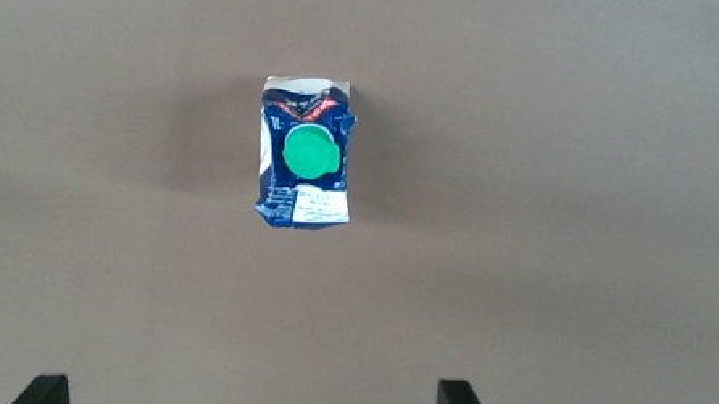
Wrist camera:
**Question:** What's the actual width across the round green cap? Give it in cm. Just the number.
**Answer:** 3

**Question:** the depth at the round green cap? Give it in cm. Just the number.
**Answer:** 39

